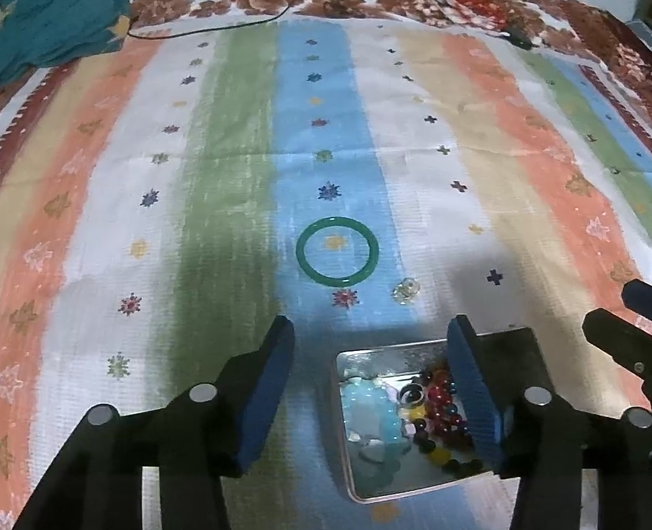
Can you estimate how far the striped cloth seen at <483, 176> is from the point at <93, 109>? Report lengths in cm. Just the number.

54.3

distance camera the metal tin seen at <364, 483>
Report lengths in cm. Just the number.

21.9

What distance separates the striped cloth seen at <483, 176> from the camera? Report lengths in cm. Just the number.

38.5

